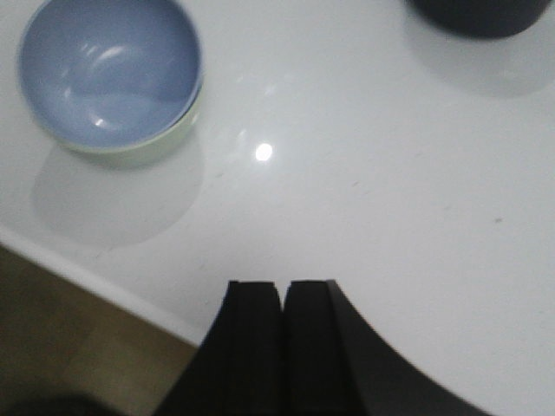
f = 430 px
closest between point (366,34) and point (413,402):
Point (413,402).
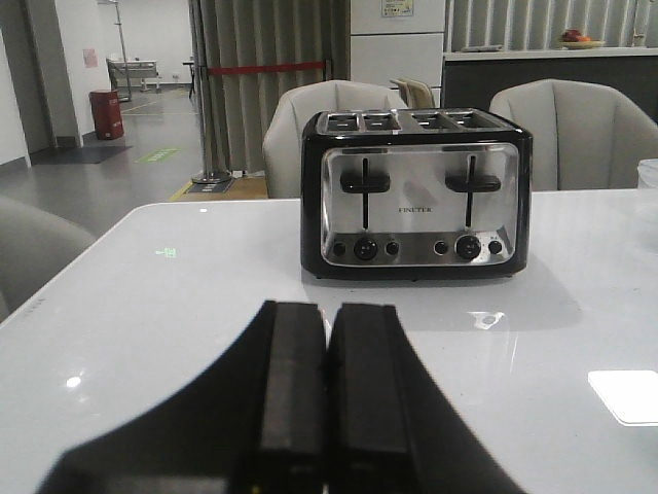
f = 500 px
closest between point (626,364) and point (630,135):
Point (626,364).
